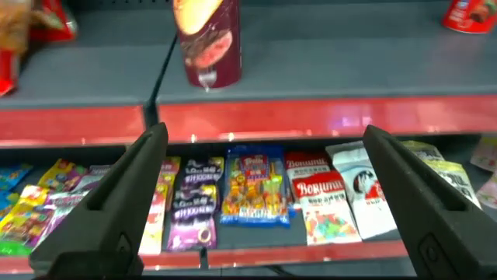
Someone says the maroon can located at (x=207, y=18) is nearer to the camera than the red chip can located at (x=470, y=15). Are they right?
yes

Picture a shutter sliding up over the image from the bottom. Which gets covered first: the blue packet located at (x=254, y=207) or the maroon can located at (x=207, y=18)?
the blue packet

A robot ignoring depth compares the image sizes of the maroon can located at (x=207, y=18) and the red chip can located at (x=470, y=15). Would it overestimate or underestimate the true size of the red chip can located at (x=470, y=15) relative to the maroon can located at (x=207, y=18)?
underestimate

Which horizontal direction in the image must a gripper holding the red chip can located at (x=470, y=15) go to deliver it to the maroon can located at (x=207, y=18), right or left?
left

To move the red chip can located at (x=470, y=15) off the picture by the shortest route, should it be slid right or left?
right

